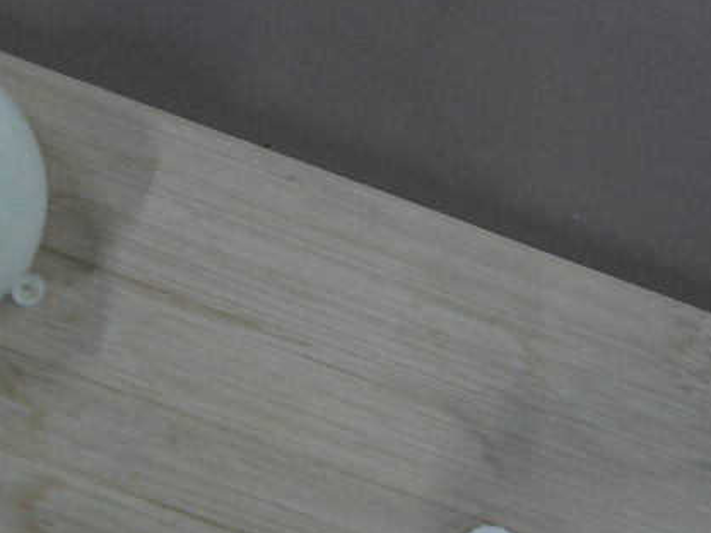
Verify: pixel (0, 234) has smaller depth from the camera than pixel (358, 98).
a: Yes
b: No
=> a
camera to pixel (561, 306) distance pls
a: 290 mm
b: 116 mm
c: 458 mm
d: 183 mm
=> d
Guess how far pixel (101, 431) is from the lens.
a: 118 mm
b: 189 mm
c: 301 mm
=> b
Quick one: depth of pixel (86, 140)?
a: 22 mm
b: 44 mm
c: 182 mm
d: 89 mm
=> c
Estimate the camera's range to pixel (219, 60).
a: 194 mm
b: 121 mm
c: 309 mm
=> a
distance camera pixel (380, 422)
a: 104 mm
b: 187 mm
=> b
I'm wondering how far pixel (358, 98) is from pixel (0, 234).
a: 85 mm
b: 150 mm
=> a
